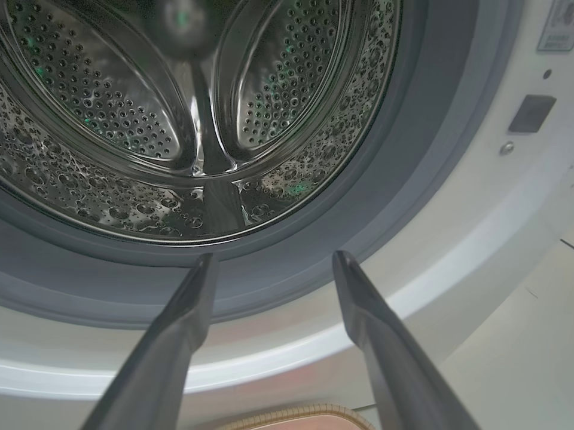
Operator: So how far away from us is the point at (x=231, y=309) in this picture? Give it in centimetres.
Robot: 22 centimetres
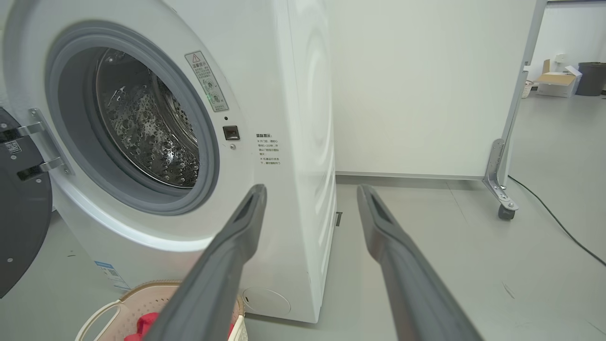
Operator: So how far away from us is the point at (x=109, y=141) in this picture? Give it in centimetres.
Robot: 48 centimetres
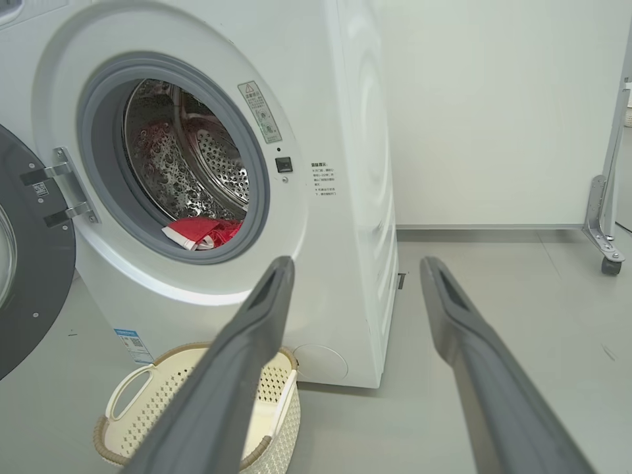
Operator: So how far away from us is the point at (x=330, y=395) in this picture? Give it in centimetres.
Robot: 65 centimetres
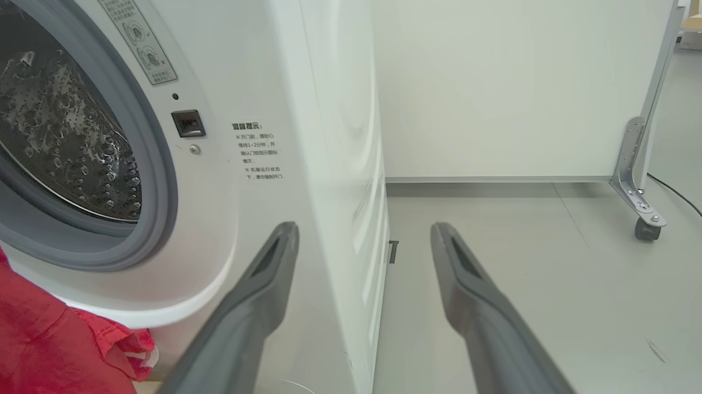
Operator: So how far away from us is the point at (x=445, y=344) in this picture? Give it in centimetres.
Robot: 59 centimetres
